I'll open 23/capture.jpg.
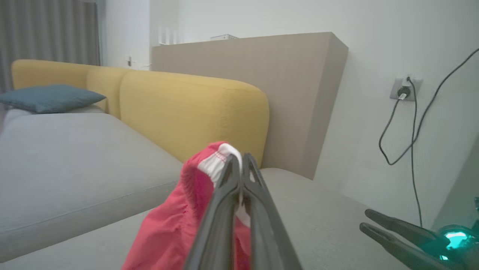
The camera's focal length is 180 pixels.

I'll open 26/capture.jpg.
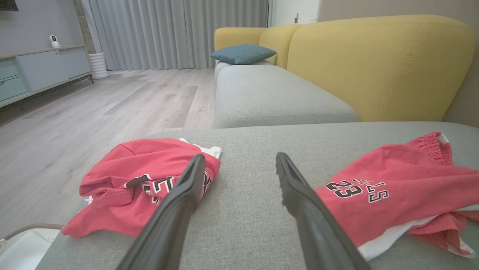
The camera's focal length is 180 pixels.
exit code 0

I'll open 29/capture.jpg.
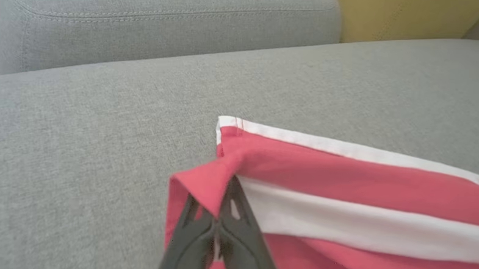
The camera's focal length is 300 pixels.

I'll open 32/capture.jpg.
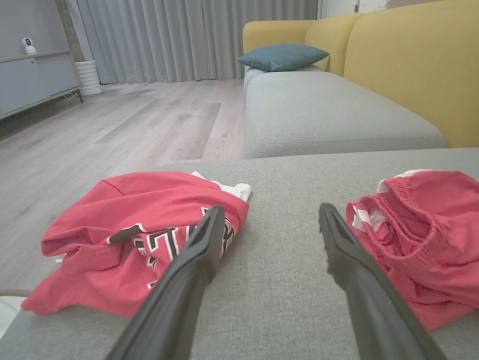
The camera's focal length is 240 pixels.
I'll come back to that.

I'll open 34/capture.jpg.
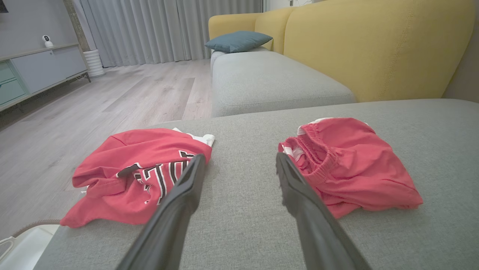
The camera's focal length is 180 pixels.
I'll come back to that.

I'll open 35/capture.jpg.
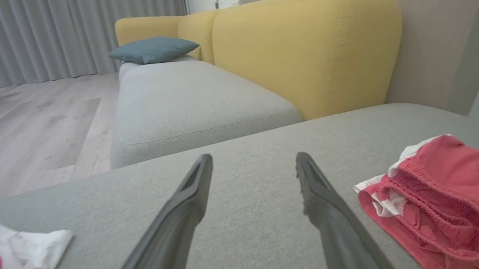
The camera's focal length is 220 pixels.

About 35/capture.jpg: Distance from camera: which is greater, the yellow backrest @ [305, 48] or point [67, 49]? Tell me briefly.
Point [67, 49] is the more distant one.

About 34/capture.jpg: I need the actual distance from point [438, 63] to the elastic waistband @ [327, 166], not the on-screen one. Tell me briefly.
754 millimetres or so.

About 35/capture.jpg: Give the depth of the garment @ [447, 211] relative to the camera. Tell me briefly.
174 millimetres from the camera.

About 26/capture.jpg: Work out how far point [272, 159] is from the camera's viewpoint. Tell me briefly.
It's 357 millimetres away.

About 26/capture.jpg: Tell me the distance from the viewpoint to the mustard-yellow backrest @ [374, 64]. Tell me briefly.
Approximately 679 millimetres.

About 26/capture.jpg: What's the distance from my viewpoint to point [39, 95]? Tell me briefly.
2031 millimetres or so.

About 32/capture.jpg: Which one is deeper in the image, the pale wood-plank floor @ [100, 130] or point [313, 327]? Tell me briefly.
I'd go with the pale wood-plank floor @ [100, 130].

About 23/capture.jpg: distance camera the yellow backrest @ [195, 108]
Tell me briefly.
Close to 702 millimetres.

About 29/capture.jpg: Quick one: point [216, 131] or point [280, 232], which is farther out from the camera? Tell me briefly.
point [216, 131]

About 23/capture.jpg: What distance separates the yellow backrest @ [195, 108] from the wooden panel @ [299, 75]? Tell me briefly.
I'd say 430 millimetres.

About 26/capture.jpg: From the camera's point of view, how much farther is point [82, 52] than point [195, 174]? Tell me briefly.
It's 2186 millimetres farther away.

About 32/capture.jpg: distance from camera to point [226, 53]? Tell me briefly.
Approximately 3479 millimetres.

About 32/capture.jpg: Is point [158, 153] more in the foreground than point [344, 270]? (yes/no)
No.

